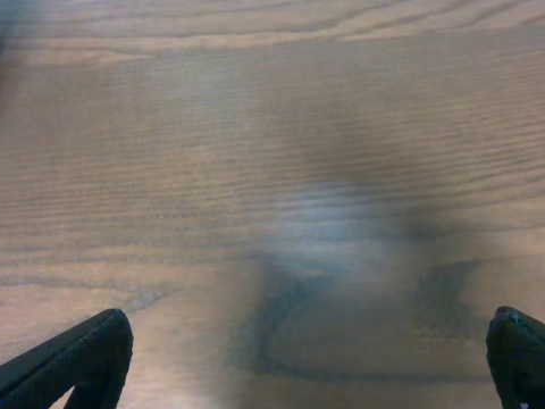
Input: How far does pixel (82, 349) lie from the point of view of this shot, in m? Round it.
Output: That's 0.08 m.
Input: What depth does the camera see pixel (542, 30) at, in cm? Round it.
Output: Close to 26 cm.
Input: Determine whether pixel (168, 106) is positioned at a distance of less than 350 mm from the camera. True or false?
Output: true
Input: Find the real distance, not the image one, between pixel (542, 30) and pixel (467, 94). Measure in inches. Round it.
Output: 4 in
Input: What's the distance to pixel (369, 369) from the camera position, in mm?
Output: It's 165 mm away.
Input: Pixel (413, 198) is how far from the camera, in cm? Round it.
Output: About 20 cm from the camera.
